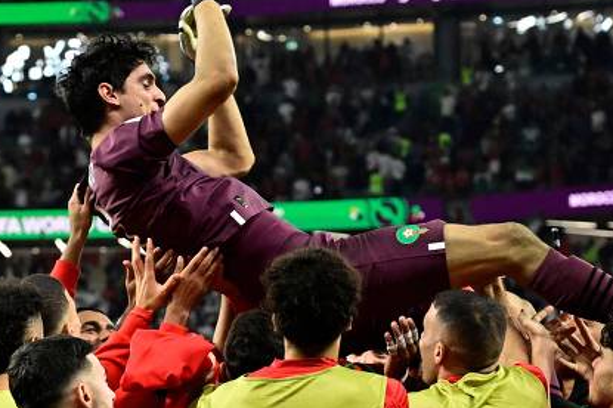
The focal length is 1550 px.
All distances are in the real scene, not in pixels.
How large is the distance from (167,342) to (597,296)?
4.84 feet

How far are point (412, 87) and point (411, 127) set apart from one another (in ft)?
6.57

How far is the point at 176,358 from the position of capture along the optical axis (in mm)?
5164

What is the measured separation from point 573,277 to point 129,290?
5.73 feet

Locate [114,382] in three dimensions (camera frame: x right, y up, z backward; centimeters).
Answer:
(-65, -61, -535)

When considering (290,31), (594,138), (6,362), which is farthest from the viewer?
(290,31)

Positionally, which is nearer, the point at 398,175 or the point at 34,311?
the point at 34,311

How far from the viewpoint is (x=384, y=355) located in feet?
21.1

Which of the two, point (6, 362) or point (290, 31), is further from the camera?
point (290, 31)

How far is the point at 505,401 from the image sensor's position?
541cm

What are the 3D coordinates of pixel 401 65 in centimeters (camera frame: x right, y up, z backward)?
(198, 289, -3230)

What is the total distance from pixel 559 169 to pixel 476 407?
22.7 meters

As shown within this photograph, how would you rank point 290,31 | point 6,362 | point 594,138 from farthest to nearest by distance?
1. point 290,31
2. point 594,138
3. point 6,362

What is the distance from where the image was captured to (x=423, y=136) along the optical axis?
29.8m

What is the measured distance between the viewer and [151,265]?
5613 millimetres

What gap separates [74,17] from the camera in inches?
1262

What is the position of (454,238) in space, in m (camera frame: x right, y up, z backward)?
(0.53, -0.13, -5.55)

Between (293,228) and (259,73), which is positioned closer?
(293,228)

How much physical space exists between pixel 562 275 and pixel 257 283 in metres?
1.16

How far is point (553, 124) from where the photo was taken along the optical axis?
2901 centimetres

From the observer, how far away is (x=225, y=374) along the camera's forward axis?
5882 millimetres

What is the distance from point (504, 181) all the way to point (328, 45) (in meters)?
8.35

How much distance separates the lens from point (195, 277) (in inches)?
214
